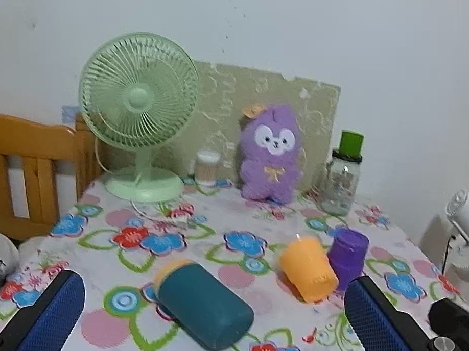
Shifting the purple cup which way, left or right in the camera view, would widen the horizontal gap between it and the toy?
Answer: right
Would it be false to say the purple cup is to the left of the toy from the camera's view?
Answer: yes
Which of the purple cup or the toy would need the larger backdrop to be photographed in full?
Answer: the toy
If a sorter got both items wrong, which would it have put in the 'large' bin: the toy or the purple cup?
Answer: the purple cup
